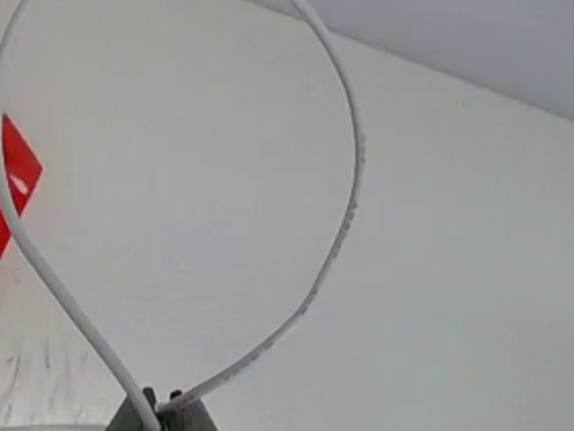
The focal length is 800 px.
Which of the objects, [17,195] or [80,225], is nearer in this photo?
[17,195]

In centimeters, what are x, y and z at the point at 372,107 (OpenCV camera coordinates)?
(5.3, -6.8, 53.9)

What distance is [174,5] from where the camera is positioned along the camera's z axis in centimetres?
46.5

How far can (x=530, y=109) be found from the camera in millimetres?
627

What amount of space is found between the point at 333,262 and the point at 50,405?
20.0 centimetres

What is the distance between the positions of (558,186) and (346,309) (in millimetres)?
223

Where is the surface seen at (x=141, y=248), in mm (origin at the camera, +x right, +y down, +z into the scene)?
(-80, 18, 434)

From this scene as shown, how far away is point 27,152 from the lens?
0.362m

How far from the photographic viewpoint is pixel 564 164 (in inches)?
25.27

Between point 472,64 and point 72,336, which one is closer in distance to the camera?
point 72,336

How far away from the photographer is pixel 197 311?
0.447m

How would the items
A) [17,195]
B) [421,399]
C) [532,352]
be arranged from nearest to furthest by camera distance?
[17,195] < [421,399] < [532,352]

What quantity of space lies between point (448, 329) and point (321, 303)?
0.349 feet

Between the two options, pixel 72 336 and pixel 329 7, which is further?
pixel 329 7

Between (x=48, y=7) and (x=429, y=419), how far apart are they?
0.349 m

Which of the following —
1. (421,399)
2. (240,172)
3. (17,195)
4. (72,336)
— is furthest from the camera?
(421,399)

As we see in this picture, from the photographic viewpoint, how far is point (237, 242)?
468 millimetres

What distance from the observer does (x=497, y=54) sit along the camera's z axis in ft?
1.792

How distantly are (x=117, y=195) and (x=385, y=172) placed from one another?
0.190 metres

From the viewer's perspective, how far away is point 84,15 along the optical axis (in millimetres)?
432

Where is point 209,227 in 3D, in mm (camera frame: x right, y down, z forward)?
(-45, 8, 459)

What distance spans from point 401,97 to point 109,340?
261 millimetres

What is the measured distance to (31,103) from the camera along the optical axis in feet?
1.341
